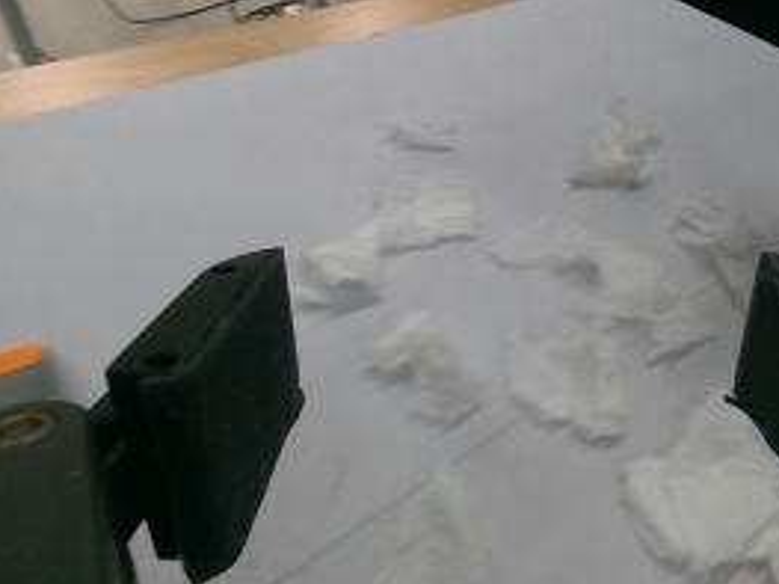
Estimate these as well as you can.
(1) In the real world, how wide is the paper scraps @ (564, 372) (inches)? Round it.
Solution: 2 inches
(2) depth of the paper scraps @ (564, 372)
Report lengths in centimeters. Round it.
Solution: 26 centimeters
